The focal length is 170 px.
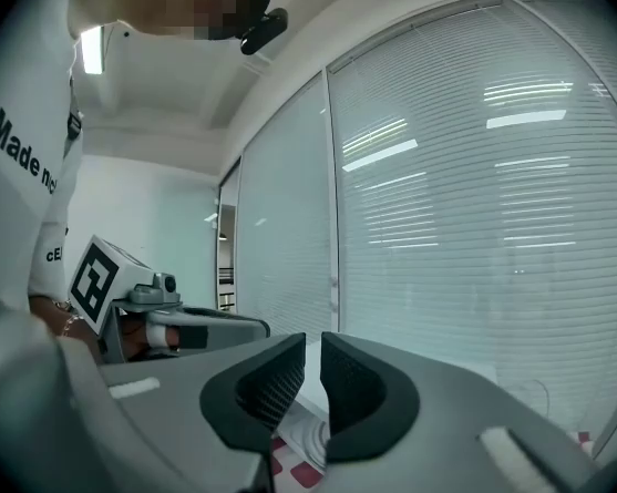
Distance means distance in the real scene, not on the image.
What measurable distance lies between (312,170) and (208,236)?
2264 millimetres

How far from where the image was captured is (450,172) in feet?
1.342

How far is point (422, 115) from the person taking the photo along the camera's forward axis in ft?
1.516

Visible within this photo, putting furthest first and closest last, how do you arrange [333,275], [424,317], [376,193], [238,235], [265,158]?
[238,235] > [265,158] > [333,275] > [376,193] > [424,317]

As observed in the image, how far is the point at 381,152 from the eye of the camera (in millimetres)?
598

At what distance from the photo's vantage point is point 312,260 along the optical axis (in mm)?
850

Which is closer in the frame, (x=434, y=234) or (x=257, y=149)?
(x=434, y=234)

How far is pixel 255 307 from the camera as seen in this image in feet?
4.315

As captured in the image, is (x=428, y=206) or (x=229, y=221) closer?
(x=428, y=206)

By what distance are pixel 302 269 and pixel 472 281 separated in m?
0.746

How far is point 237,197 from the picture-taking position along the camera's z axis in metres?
1.750

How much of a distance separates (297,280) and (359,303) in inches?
15.61

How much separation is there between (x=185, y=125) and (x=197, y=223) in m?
1.822

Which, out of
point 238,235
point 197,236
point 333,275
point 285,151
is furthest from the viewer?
point 197,236

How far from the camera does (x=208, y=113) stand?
2244 mm

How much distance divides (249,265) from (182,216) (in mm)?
1738

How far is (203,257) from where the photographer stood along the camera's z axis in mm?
2398

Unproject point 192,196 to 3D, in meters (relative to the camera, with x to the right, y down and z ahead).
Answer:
(-1.829, -0.792, 2.317)

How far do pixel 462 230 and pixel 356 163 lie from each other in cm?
50.8

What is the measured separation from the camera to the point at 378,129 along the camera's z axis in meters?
0.608

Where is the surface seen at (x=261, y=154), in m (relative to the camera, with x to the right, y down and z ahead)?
(-0.426, -0.832, 1.399)

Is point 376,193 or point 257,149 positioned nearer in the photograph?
point 376,193

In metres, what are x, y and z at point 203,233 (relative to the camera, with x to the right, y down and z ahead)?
(-1.655, -0.219, 2.416)
